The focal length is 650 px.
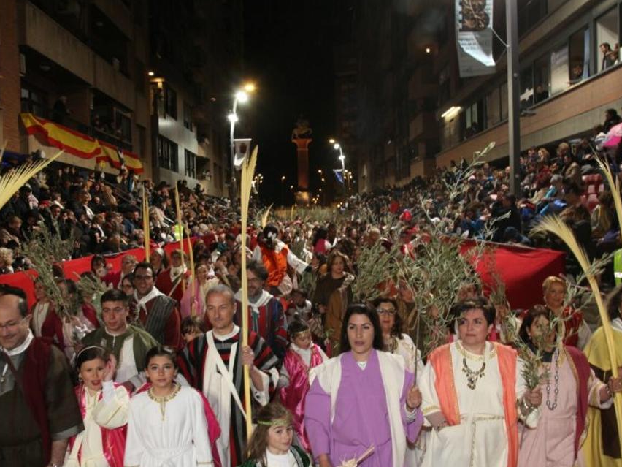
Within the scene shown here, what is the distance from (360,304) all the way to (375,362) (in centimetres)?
42

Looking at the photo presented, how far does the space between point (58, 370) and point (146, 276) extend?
3285mm

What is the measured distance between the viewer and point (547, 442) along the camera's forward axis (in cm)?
457

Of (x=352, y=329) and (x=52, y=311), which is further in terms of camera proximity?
(x=52, y=311)

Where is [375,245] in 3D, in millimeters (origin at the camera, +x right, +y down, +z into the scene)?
(809, 158, 8143)

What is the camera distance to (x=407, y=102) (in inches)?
2176

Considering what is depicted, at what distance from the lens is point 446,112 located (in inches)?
1599

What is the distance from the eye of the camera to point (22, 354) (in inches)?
160

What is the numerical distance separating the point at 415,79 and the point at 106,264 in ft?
138

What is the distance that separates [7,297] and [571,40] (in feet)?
72.2

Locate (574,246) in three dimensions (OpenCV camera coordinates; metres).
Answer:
(1.54, 0.08, 3.84)

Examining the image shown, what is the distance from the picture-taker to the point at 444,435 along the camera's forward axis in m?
4.32

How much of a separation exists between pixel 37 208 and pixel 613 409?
438 inches

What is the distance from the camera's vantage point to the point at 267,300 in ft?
20.7

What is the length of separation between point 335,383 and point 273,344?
140 cm

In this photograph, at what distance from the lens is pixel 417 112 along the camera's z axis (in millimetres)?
49928

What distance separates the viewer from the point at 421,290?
5.03m

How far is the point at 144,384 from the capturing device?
475 centimetres

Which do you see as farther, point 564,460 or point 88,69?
point 88,69

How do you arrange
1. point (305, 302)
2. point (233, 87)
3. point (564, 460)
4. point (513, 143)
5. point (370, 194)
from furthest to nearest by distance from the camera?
1. point (233, 87)
2. point (370, 194)
3. point (513, 143)
4. point (305, 302)
5. point (564, 460)

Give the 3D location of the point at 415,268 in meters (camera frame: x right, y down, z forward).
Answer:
(0.86, 0.29, 5.38)

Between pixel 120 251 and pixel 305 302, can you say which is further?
pixel 120 251

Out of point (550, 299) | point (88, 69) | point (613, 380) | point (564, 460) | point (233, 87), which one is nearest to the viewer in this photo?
point (613, 380)
